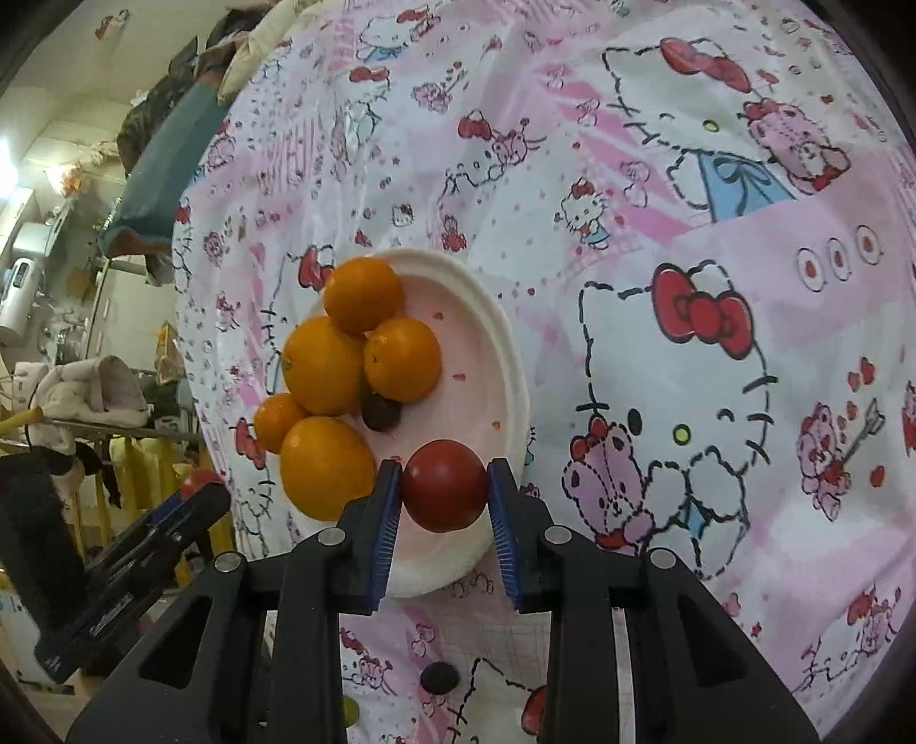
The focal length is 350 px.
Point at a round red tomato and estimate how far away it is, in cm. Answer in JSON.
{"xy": [444, 485], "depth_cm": 11.5}
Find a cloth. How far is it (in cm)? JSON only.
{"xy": [687, 172], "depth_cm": 11.1}
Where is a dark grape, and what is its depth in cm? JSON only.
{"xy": [439, 679], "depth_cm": 15.4}
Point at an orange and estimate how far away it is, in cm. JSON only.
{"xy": [327, 475], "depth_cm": 17.9}
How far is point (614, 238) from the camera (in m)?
0.131
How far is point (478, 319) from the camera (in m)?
0.164
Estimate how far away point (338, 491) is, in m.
0.181
